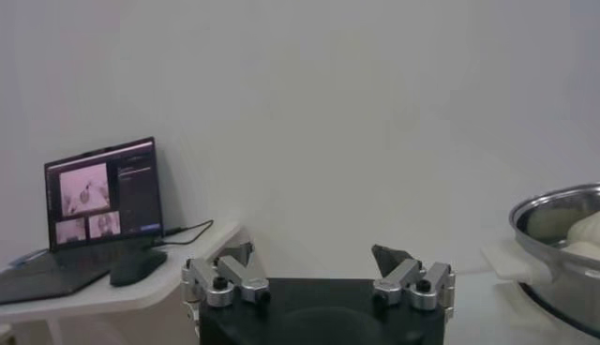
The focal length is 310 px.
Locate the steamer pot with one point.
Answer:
[563, 244]

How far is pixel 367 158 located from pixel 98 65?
75.5 centimetres

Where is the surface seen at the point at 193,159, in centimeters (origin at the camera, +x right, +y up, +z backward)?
(-27.5, 4.6, -79.9)

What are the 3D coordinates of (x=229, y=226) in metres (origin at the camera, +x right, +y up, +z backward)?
(-0.172, -0.118, -0.751)

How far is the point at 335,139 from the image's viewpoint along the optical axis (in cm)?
71.6

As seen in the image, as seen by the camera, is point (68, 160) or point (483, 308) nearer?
point (483, 308)

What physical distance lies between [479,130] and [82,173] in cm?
100.1

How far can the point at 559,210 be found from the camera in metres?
0.426

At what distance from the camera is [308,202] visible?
744mm

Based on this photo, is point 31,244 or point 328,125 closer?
point 328,125

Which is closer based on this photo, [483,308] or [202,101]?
[483,308]

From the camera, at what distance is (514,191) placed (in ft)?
2.125

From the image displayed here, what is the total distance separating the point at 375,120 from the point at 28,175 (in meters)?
1.018

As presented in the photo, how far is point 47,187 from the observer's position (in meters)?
0.870

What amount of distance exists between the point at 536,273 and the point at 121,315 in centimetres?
101.6

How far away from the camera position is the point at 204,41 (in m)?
0.760

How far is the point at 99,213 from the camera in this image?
0.818m

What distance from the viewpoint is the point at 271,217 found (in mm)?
769
